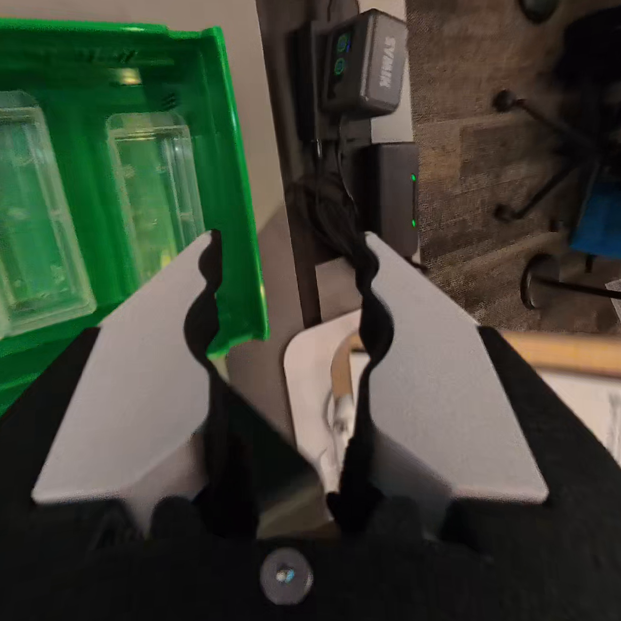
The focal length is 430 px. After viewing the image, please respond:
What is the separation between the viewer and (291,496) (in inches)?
8.83

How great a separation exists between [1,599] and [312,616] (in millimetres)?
37

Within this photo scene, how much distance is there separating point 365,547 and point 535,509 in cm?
2.6

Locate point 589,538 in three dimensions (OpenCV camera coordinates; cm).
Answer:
(3.6, 3.0, 6.1)

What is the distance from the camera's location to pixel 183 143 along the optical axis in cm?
32.7

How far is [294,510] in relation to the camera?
0.23 metres

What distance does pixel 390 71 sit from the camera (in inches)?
13.57

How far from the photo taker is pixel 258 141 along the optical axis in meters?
0.39

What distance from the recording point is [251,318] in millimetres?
323

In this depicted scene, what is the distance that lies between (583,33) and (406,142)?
1.61 m

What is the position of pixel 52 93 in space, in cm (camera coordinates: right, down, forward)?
(-18.6, -15.7, 28.9)

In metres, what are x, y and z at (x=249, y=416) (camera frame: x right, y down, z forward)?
(-0.041, 0.067, 0.282)

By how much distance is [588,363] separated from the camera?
265mm

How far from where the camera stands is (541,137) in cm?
166.2

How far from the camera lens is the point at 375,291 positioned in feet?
0.34
